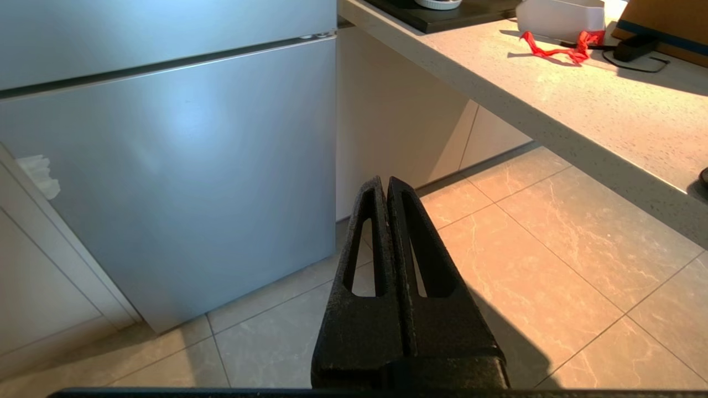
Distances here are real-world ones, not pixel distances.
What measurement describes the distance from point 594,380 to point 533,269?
14.78 inches

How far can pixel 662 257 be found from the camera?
135.0cm

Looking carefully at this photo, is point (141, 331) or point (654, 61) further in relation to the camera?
point (141, 331)

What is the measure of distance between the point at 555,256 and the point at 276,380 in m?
1.055

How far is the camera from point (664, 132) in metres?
0.449

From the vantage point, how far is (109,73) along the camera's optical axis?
60.6 cm

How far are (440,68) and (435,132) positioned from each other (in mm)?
697

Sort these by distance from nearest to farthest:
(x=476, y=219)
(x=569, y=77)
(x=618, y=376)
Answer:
1. (x=569, y=77)
2. (x=618, y=376)
3. (x=476, y=219)

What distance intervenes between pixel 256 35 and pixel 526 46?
49.0 centimetres

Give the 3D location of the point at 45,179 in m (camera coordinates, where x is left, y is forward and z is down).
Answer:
(0.557, 0.646, -0.031)

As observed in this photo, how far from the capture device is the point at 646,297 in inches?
48.58

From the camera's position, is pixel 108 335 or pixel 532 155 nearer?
pixel 108 335

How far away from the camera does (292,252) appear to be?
1.142 metres

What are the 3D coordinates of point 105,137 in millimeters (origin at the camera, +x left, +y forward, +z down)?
(453, 651, -108)

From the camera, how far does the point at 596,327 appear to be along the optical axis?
1147mm

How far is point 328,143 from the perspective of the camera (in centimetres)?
94.3

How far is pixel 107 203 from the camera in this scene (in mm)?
732

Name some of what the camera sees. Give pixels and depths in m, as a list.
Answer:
- tiled floor [553,248]: 1.356 m
